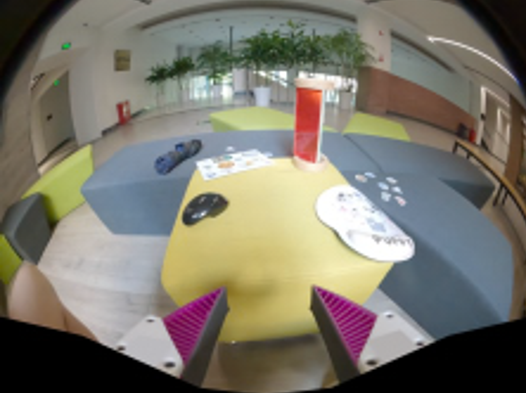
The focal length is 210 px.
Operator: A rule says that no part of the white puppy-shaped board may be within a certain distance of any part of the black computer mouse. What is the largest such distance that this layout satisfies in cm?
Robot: 18.0 centimetres
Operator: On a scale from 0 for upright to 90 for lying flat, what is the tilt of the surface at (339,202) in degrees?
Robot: 87 deg
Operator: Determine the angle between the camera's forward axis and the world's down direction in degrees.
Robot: 55 deg
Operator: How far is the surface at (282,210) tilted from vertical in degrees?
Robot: 90 deg
